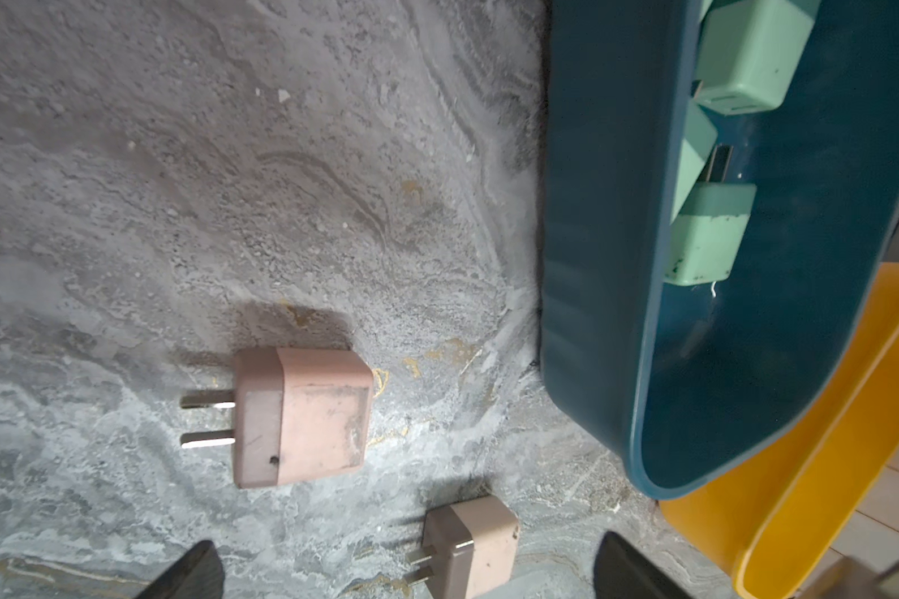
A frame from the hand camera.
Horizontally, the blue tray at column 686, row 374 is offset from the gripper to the right.
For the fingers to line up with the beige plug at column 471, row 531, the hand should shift thirty-one millimetres right.
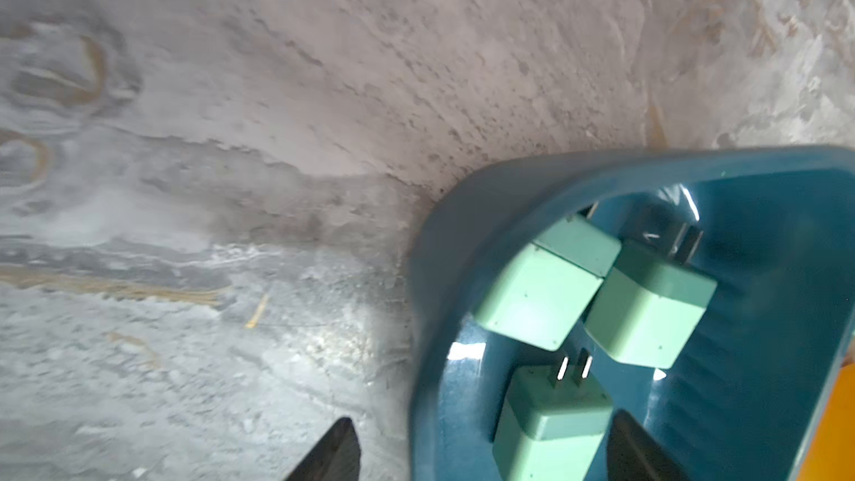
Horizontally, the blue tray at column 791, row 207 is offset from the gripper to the right.
